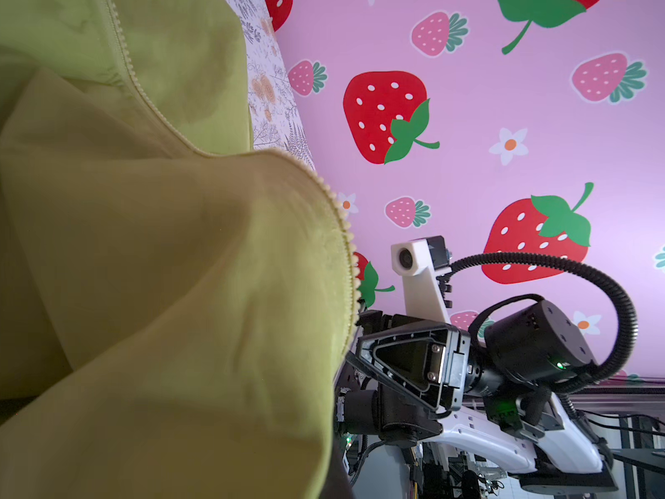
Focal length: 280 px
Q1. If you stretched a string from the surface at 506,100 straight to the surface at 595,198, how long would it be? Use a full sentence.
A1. Measured in 3D, the distance from the surface at 506,100 to the surface at 595,198 is 23.6 cm.

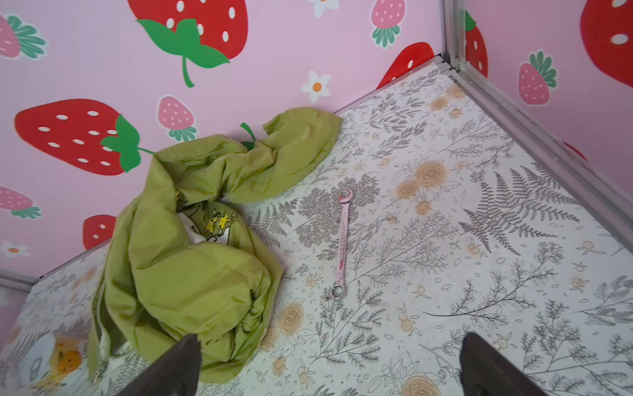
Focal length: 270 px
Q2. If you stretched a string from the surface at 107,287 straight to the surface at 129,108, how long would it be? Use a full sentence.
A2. Measured in 3D, the distance from the surface at 107,287 to the surface at 129,108 is 30.2 cm.

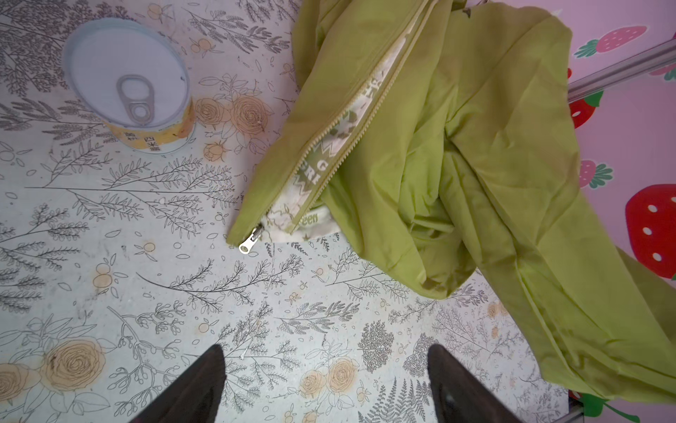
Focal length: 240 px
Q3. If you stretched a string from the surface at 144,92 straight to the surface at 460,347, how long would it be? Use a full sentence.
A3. Measured in 3D, the distance from the surface at 144,92 to the surface at 460,347 is 51.4 cm.

